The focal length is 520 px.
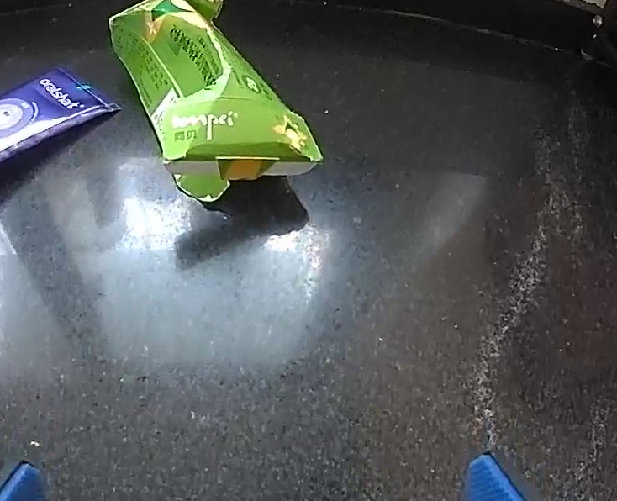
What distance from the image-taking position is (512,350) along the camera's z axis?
19.1 centimetres

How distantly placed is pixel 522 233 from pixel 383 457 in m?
0.127

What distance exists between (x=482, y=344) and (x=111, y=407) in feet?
0.454

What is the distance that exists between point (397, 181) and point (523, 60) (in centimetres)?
17.9

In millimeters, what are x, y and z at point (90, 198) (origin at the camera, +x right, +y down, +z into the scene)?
(-90, -23, 201)

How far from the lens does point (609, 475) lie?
16.7cm

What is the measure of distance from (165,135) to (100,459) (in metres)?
0.112

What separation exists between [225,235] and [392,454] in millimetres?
103

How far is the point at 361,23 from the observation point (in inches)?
12.15

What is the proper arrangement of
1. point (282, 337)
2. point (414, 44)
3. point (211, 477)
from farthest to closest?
1. point (414, 44)
2. point (282, 337)
3. point (211, 477)

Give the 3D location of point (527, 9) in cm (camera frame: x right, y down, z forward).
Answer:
(16.1, -17.8, 32.3)

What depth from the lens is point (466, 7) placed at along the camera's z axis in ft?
1.063

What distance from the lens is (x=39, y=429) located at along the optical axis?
14.5 cm

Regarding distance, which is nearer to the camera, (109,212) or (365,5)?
(109,212)

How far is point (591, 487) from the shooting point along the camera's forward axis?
0.163 m

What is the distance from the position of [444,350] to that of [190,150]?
11.6cm

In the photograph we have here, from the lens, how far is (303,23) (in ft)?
0.981

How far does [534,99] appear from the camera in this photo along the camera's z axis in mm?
296

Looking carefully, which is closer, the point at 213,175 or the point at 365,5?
the point at 213,175

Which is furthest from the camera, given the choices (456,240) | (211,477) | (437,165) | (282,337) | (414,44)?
(414,44)

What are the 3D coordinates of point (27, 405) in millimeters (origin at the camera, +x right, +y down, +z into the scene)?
(-94, 50, 149)

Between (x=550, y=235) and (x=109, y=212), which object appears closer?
(x=109, y=212)

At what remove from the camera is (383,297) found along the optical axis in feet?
0.640
